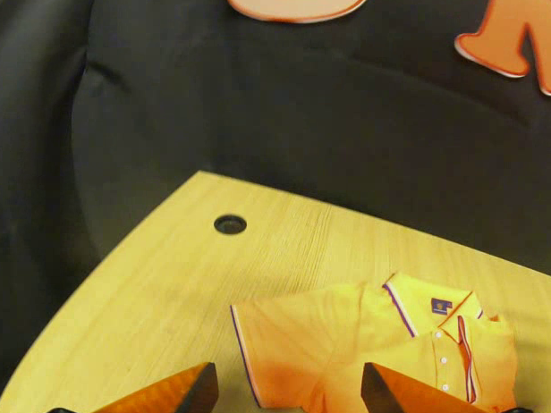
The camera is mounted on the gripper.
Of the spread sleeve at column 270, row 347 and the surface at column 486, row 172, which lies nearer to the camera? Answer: That would be the spread sleeve at column 270, row 347.
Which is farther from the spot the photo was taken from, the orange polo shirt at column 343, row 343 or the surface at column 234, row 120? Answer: The surface at column 234, row 120 lies farther out.
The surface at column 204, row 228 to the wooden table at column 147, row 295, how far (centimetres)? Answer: Looks like 17.1 cm.
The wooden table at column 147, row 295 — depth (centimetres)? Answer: Looks like 33.3 cm.
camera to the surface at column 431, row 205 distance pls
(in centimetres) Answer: I'd say 51.7 cm.
